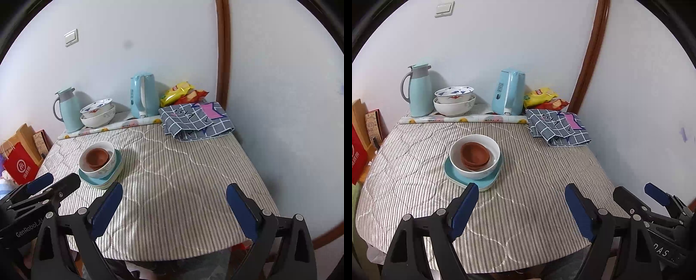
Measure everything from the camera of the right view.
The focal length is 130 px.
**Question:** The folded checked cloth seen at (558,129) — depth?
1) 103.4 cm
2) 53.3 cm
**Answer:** 2) 53.3 cm

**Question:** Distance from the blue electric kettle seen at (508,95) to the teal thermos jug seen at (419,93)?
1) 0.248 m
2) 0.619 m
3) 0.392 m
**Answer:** 3) 0.392 m

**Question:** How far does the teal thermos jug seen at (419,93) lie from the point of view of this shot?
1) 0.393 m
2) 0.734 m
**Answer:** 1) 0.393 m

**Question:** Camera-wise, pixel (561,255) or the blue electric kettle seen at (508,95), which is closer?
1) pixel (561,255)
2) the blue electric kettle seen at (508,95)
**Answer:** 1) pixel (561,255)

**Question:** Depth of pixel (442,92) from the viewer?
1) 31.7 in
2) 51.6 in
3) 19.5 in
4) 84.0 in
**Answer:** 3) 19.5 in

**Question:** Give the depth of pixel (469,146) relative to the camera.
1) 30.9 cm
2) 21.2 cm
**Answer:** 1) 30.9 cm

